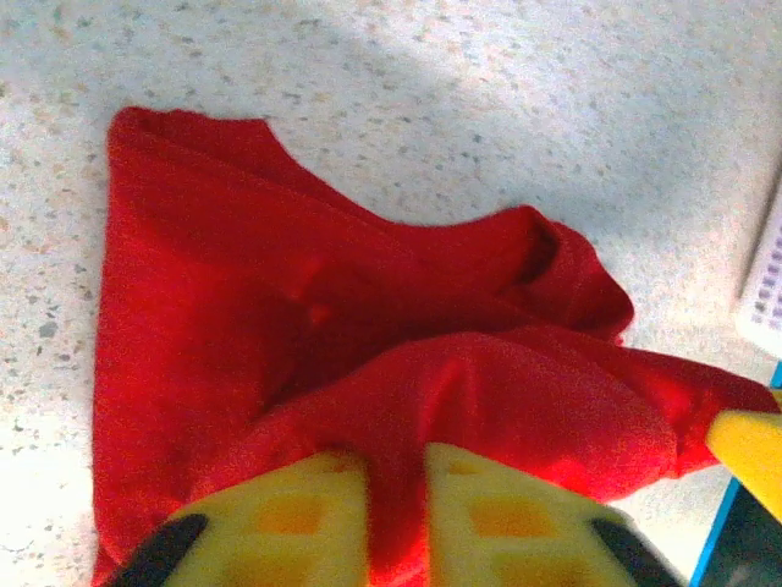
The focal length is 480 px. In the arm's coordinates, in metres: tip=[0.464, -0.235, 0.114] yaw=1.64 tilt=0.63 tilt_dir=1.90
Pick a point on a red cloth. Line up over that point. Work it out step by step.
Red cloth: at (281, 324)
Where the gripper would land: (255, 332)
Offset right in the image ≈ 0.009 m
Offset up in the image ≈ 0.000 m
Image right, in the arm's axes = (cos(yaw), sin(yaw)) = (cos(1.64), sin(1.64)) = (-0.069, 0.998)
Image up, in the arm's axes = (-sin(yaw), cos(yaw)) = (-0.998, -0.069)
Move = offset right * image right + offset up * image up = 0.009 * (-0.069, 0.998) + 0.000 * (-0.998, -0.069) = (-0.001, 0.009) m
Target = tip + move = (0.464, -0.235) + (-0.001, 0.009) = (0.463, -0.226) m
Length of the move = sqrt((-0.001)^2 + 0.009^2) = 0.009 m
Already lined up (within 0.02 m)? 0.009 < 0.02, so yes
